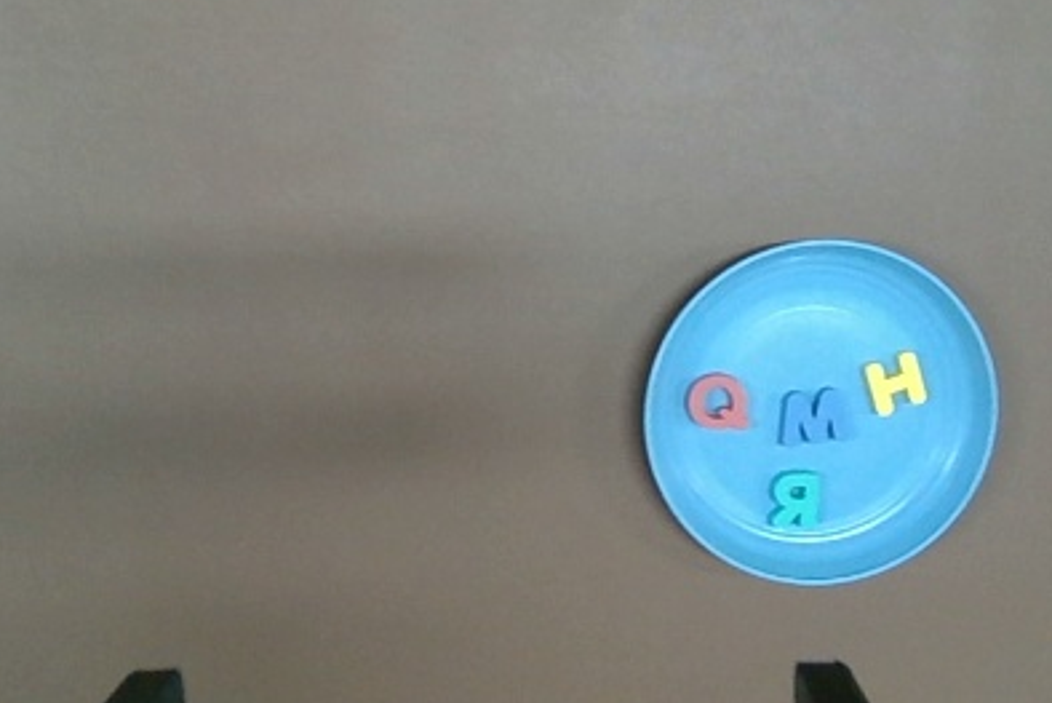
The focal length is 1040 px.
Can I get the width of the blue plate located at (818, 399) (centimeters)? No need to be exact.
20 centimetres

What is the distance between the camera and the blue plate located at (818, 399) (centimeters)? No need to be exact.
59 centimetres

